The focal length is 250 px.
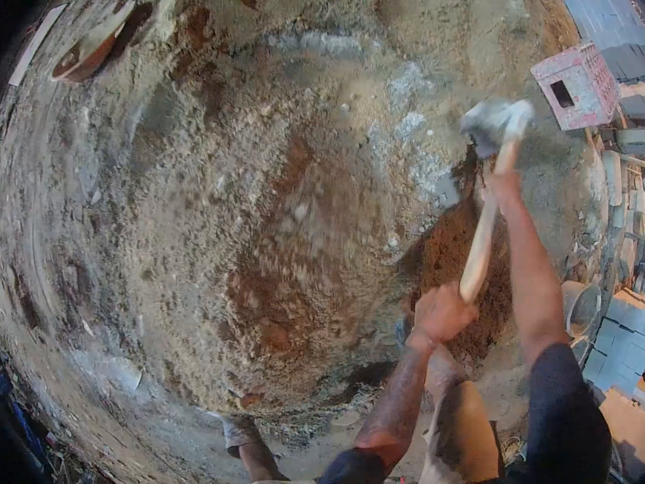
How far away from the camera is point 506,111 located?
491 mm

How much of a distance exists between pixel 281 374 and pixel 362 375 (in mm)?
540

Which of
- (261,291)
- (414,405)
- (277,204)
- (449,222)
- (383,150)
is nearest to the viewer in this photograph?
(414,405)

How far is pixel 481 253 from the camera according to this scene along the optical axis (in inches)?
13.76

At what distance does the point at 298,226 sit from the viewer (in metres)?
0.498

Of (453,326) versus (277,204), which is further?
(277,204)

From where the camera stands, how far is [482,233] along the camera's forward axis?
37.1 cm

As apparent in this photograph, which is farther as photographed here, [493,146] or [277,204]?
[493,146]

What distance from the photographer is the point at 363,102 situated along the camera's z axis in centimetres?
68.1

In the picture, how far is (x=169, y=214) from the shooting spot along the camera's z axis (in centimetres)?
50.0

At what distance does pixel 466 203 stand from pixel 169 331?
963mm

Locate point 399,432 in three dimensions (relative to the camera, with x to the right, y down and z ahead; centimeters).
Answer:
(10.0, 26.7, 25.9)

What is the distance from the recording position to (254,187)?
48.8 cm

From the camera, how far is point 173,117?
0.568m

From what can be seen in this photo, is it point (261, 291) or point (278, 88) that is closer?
point (261, 291)

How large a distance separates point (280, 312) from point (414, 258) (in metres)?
0.410

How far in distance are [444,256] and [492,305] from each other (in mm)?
380

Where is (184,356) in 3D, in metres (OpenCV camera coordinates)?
(-0.288, 0.231, 0.413)

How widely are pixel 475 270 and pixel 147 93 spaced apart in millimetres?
892

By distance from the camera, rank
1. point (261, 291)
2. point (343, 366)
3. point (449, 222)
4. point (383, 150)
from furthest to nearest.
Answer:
point (449, 222), point (383, 150), point (343, 366), point (261, 291)

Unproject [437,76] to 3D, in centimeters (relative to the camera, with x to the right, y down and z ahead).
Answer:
(35.2, -52.8, 59.4)

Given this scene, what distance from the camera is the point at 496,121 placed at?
53.4cm

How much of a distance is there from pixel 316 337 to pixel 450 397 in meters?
0.286
